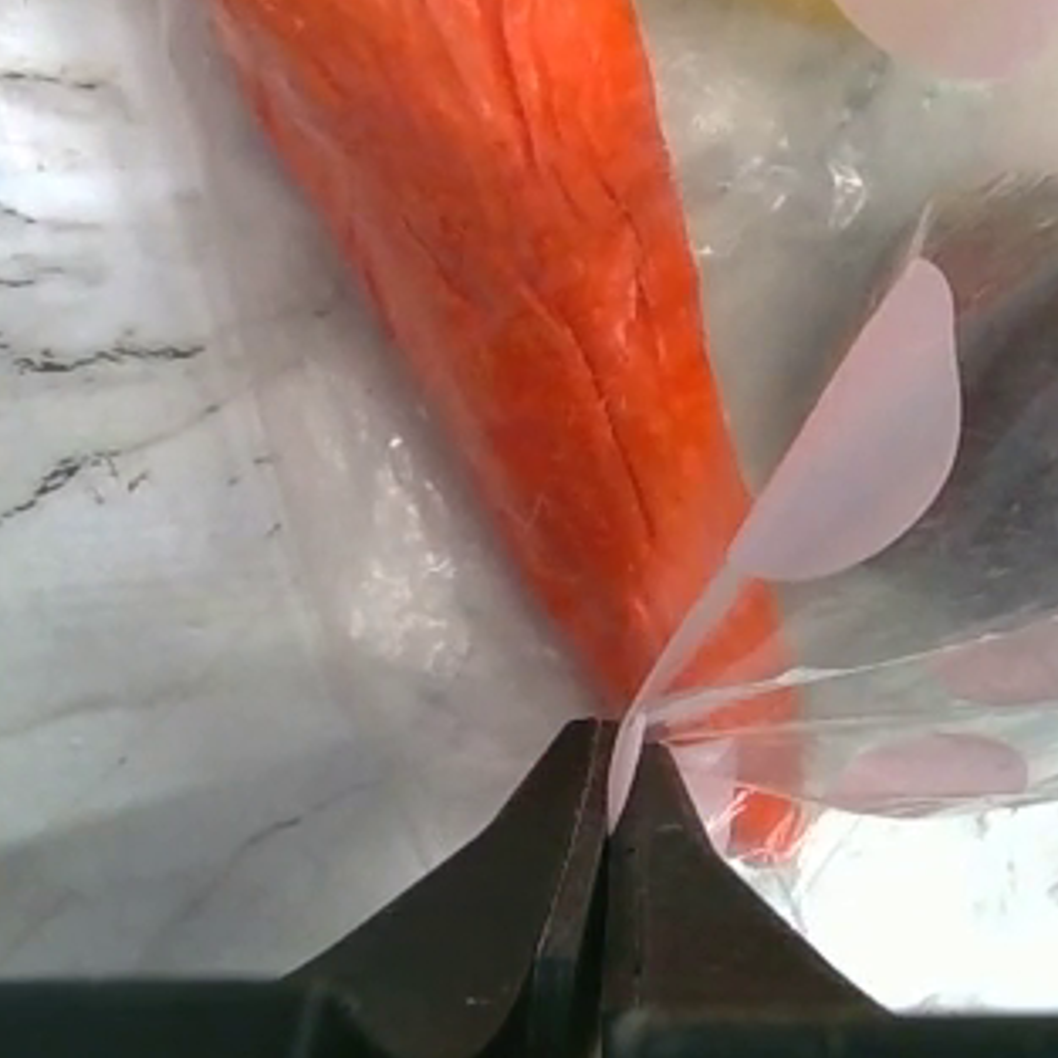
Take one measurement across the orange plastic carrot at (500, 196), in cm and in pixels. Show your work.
Physical span ≈ 3.4 cm
Edges: (353, 266), (659, 121)
Span in pixels = √((659 - 353)² + (266 - 121)²) = 339 px
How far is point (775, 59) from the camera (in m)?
0.168
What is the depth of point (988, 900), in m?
0.237
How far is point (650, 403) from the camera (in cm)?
14.0
